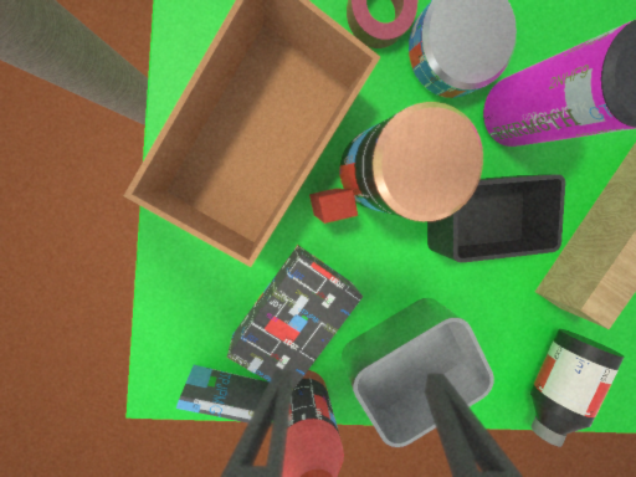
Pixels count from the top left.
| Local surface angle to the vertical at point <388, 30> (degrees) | 90 |
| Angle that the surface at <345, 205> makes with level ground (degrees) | 0 |
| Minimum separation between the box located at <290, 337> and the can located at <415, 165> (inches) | 2.6 |
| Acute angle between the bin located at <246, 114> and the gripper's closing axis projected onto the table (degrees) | 58 |
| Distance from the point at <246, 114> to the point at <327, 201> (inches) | 4.4 |
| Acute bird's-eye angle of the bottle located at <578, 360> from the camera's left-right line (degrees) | 71 |
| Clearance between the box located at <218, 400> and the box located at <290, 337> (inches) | 0.9 |
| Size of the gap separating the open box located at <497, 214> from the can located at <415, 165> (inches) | 0.7 |
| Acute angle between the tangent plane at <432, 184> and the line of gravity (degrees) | 90 |
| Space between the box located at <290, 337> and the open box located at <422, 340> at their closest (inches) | 1.4 |
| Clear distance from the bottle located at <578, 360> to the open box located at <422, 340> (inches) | 3.4 |
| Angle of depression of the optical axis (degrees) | 77 |
